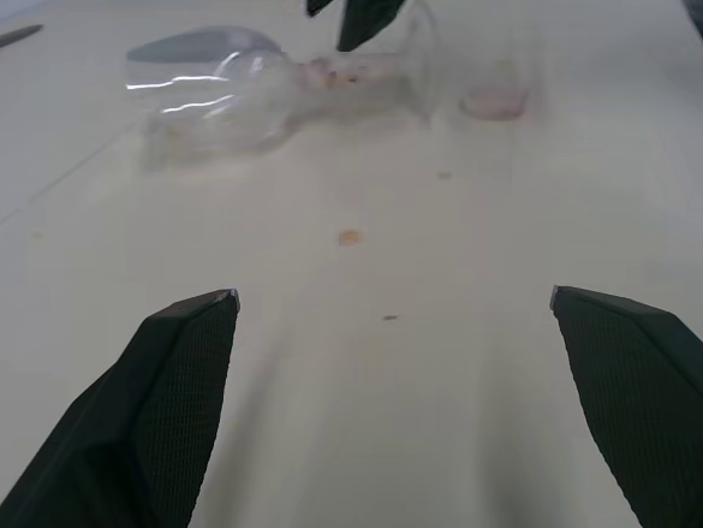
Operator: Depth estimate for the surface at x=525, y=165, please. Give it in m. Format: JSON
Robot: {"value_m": 0.271}
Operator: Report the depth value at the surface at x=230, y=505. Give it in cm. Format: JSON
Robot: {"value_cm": 14.1}
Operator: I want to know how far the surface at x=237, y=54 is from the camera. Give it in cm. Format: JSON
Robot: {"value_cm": 28.6}
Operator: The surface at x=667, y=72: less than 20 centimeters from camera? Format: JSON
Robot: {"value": false}
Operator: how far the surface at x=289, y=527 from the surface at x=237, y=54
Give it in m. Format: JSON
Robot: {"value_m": 0.257}
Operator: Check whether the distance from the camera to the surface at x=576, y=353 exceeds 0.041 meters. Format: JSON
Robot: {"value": true}
